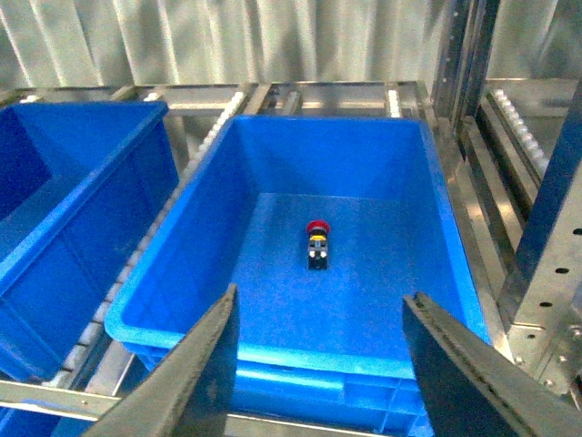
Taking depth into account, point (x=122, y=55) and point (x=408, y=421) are 119.8 cm apart.
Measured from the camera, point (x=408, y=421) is 33.2 cm away.
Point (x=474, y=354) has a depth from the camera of 7.1 cm.
